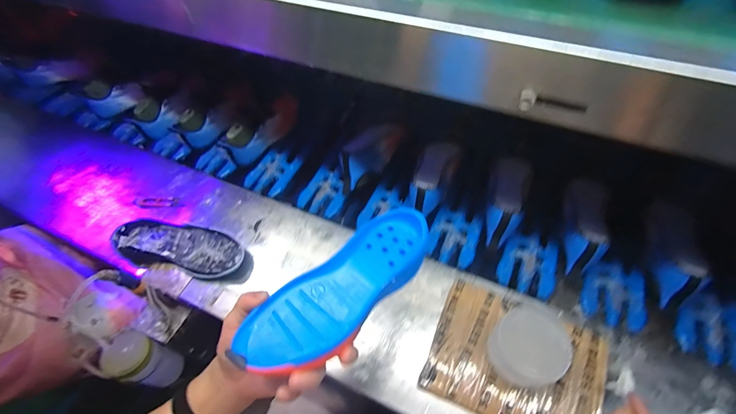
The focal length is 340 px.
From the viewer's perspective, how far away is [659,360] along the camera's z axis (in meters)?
0.51

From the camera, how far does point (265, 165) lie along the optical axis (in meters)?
0.81

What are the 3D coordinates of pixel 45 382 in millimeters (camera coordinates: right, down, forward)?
(-725, 393, 771)

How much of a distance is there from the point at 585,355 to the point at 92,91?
1.25 metres

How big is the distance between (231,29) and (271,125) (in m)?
0.41

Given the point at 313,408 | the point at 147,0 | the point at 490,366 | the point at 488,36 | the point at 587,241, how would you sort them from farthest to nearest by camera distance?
the point at 147,0 > the point at 313,408 > the point at 587,241 > the point at 490,366 > the point at 488,36

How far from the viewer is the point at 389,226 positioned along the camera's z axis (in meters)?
0.41

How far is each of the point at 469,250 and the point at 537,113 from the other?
0.35m

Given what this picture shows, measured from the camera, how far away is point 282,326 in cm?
34.5

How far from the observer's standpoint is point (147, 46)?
0.88 meters

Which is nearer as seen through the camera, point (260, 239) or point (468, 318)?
point (468, 318)

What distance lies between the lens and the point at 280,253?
63.9 cm

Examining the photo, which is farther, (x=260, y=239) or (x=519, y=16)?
(x=260, y=239)

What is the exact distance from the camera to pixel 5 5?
3.442 ft

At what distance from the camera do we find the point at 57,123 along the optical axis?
970 mm

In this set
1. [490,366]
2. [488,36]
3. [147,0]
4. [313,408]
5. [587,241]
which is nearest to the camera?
[488,36]

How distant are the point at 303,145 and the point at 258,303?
0.56m

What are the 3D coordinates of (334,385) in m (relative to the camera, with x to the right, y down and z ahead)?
(-0.065, 0.346, 0.665)

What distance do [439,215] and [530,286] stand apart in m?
0.21

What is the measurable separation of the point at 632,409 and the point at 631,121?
1.669 feet

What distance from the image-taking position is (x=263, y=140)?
820mm

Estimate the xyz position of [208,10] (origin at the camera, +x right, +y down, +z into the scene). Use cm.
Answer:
(-43.4, -53.5, 93.4)

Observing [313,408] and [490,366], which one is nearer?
[490,366]
